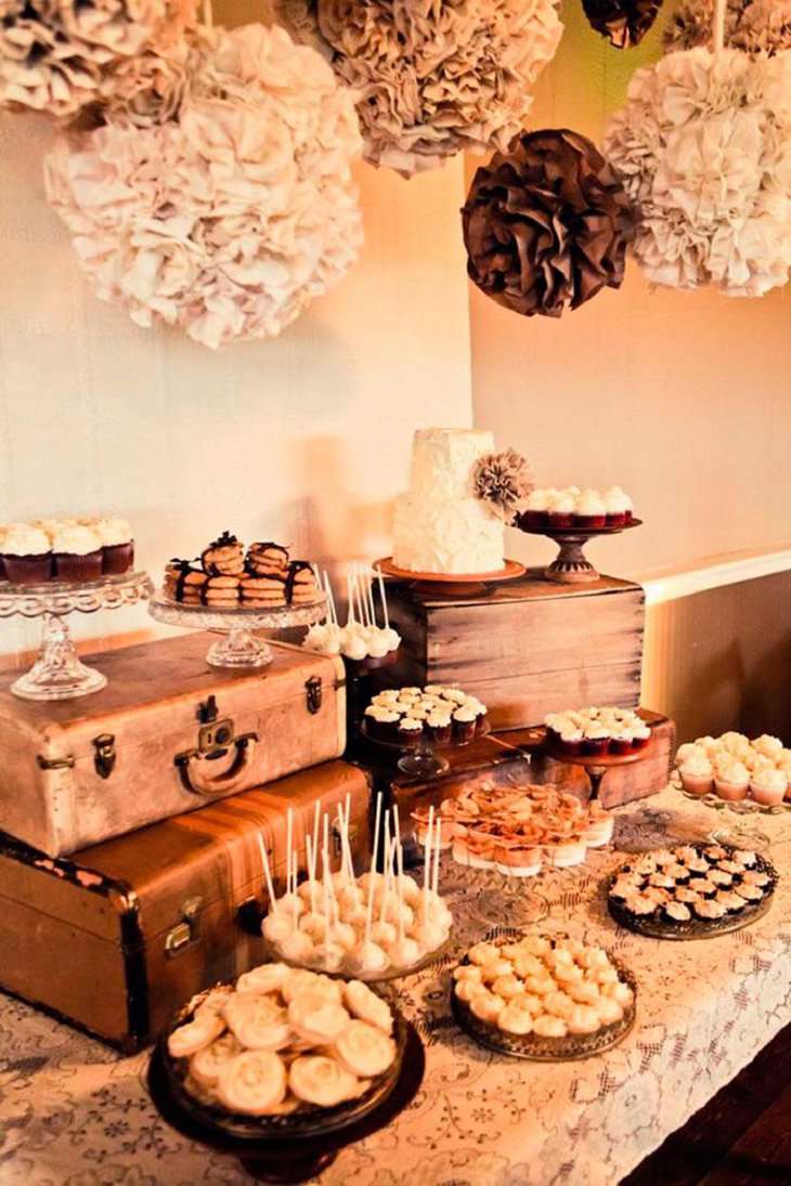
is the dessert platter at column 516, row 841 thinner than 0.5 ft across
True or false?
false
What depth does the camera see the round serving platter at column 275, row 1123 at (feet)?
5.2 ft
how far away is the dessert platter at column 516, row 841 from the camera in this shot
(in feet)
7.0 ft
